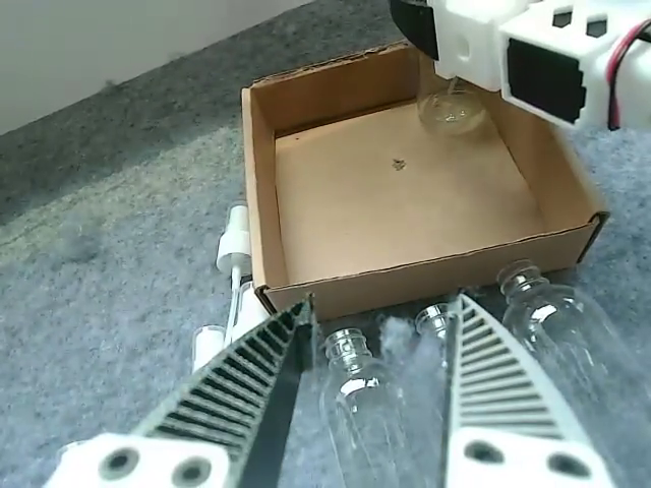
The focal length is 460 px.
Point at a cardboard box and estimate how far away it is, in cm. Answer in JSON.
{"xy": [376, 212], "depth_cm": 26.2}
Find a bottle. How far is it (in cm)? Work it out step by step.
Position in the image: (362, 401)
Endpoints: (328, 422), (403, 403)
Apparent span = √((403 - 328)² + (422 - 403)²) = 77 px
Physical span ≈ 3.5 cm
Distance = focal length · physical span / apparent span = 460 · 3.5 / 77 = 20.9 cm
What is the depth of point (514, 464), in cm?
7.4
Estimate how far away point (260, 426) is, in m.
0.087
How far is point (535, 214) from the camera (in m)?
0.241
